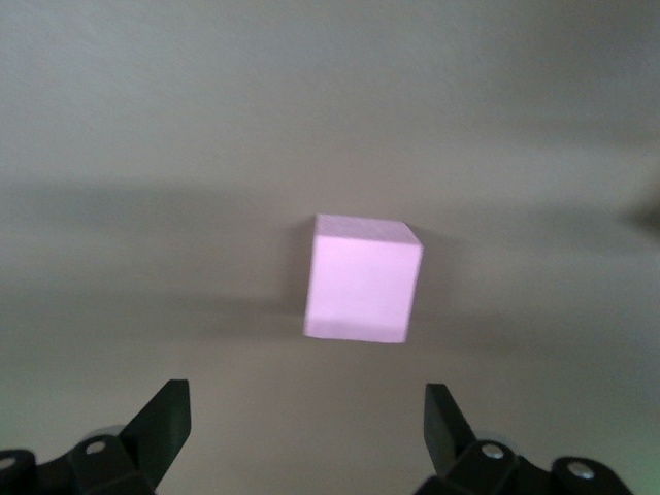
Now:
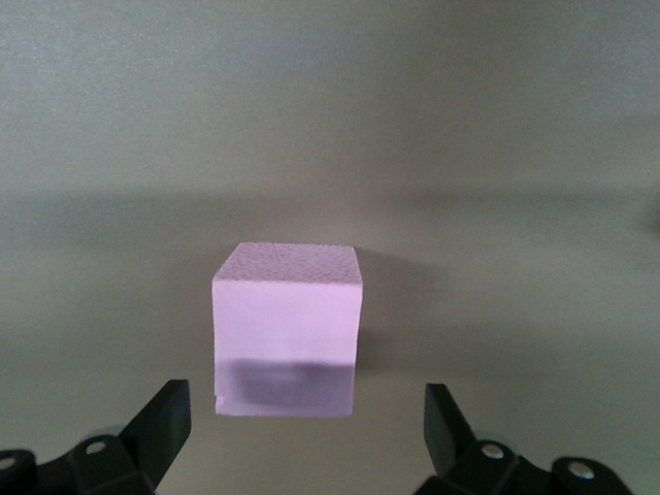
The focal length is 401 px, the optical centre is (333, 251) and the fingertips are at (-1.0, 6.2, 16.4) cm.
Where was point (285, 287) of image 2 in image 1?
[366, 244]
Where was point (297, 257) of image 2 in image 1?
[366, 225]
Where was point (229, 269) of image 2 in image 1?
[323, 229]
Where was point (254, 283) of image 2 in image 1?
[345, 239]
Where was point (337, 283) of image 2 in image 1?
[404, 244]
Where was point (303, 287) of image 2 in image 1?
[379, 245]
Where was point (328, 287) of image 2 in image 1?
[397, 246]
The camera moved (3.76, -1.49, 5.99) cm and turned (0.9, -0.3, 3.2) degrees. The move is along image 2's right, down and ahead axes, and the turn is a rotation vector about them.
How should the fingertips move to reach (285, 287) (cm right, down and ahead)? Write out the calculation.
Same point in image 1: (366, 244)
Lens distortion: small
With the camera's turn undone = (366, 244) rotated by (-0.9, 0.3, -3.2) degrees = (368, 248)
Disparity in x = 368 − 285 = 83 px
Pixels from centre = 368 − 333 = 35 px
Depth = (focal length × move right − pixels from centre × move ahead) ÷ disparity = (401 × 3.76 − 35 × 5.99) ÷ 83 = (1507.76 − 209.65) ÷ 83 = 1298.11 ÷ 83 = 15.6 cm
Right of the camera = (x − centre x) × depth ÷ focal length = (285 − 333) × 15.6 ÷ 401 = -1.9 cm
Down from the camera = (y − centre y) × depth ÷ focal length = (287 − 251) × 15.6 ÷ 401 = 1.4 cm
Offset = (right, down, depth) − fingertips = (-1.9, 1.4, 15.6) − (-1.0, 6.2, 16.4) = (-0.9, -4.8, -0.8) cm
Between the fingers? no
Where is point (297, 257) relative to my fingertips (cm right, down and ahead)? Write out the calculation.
Same point in image 1: (366, 225)
Lens distortion: small
With the camera's turn undone = (366, 225) rotated by (-0.9, 0.3, -3.2) degrees = (367, 229)
Disparity in x = 367 − 297 = 70 px
Pixels from centre = 367 − 333 = 34 px
Depth = (focal length × move right − pixels from centre × move ahead) ÷ disparity = (401 × 3.76 − 34 × 5.99) ÷ 70 = (1507.76 − 203.66) ÷ 70 = 1304.1 ÷ 70 = 18.6 cm
Right of the camera = (x − centre x) × depth ÷ focal length = (297 − 333) × 18.6 ÷ 401 = -1.7 cm
Down from the camera = (y − centre y) × depth ÷ focal length = (257 − 251) × 18.6 ÷ 401 = 0.3 cm
Offset = (right, down, depth) − fingertips = (-1.7, 0.3, 18.6) − (-1.0, 6.2, 16.4) = (-0.7, -5.9, 2.2) cm
Between the fingers? no
